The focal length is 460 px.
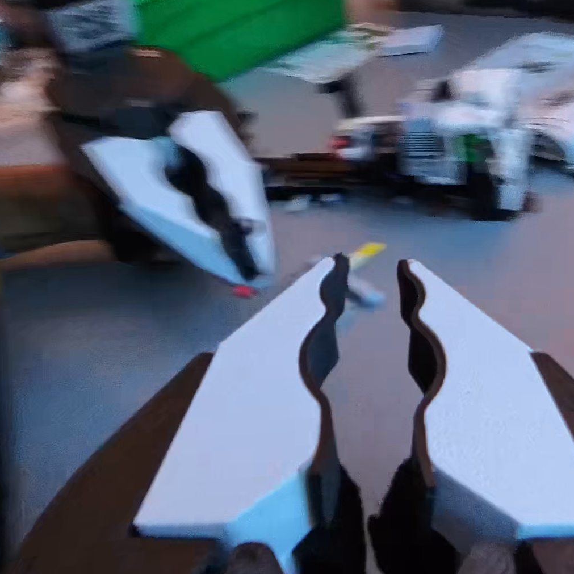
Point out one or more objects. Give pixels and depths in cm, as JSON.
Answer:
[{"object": "partly built white lego truck", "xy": [464, 149], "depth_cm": 25.4}, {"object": "green bin", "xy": [240, 1], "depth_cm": 56.9}]

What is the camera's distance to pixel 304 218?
341 mm

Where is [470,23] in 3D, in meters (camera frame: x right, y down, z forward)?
(0.214, -0.301, 0.507)

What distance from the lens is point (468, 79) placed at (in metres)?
0.261

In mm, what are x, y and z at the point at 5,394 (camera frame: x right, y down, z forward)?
(-164, 67, 314)

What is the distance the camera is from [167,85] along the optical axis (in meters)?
0.267

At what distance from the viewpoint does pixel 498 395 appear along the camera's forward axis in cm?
7.7

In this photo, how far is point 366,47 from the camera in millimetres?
546

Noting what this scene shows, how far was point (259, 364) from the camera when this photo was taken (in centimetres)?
9.4

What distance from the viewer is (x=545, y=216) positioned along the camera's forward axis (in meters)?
0.256

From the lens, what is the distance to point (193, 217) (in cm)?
22.5
